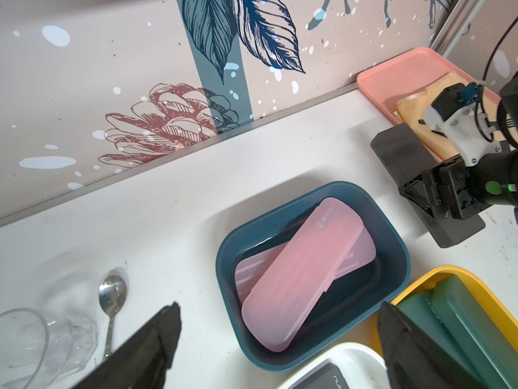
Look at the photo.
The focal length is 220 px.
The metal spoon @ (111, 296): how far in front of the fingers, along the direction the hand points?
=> 0.145 metres
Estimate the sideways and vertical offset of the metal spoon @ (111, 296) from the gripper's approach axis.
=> 0.232 metres to the left, then 0.171 metres down
